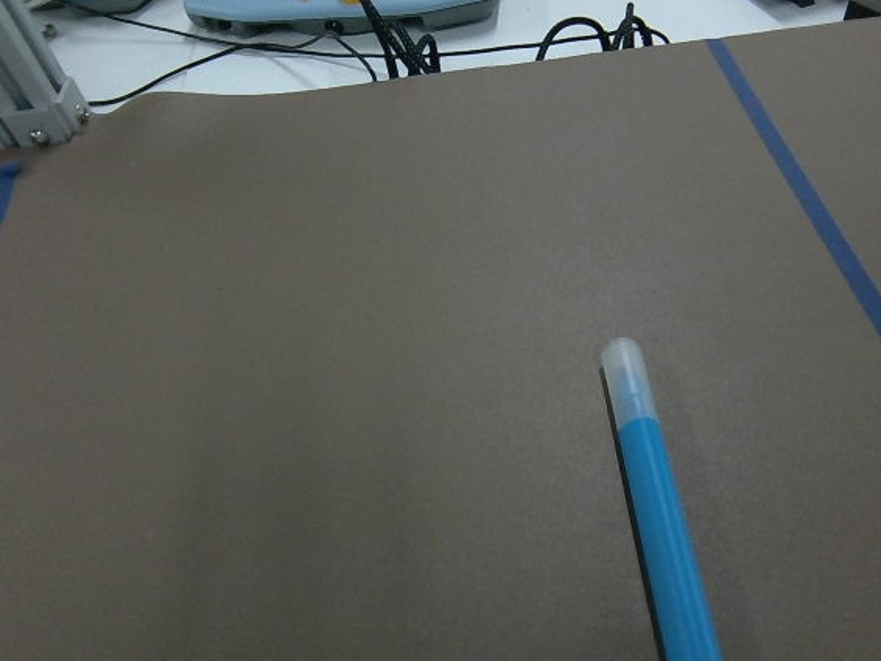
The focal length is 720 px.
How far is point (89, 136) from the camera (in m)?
0.402
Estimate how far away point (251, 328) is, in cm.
30.8
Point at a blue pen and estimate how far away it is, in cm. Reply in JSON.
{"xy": [682, 615], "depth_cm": 21.1}
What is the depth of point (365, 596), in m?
0.231
